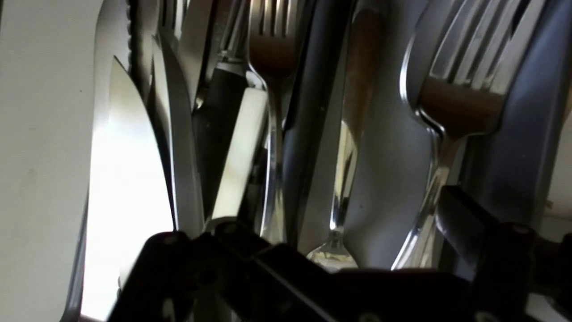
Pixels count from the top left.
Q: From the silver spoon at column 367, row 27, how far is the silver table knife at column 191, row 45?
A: 10.0cm
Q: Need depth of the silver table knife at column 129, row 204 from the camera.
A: 18.0cm
